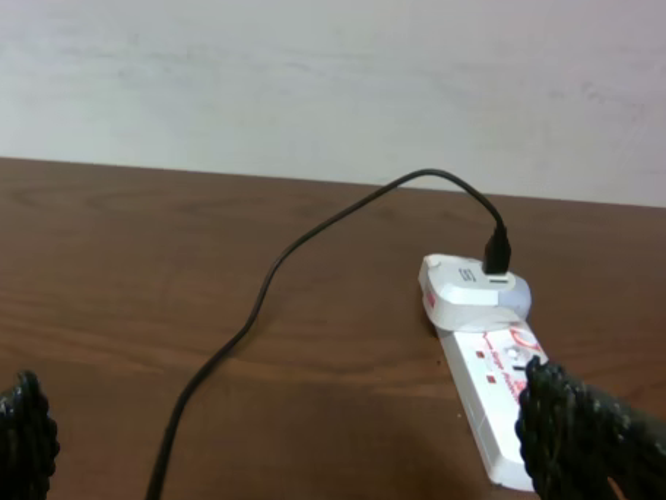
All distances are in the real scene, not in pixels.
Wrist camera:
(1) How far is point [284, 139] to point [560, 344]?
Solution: approximately 37.7 cm
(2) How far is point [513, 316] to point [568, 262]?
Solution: approximately 19.4 cm
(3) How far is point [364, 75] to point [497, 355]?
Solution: approximately 36.6 cm
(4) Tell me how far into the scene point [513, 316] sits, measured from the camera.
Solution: approximately 34.2 cm
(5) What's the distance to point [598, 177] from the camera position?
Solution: approximately 64.0 cm
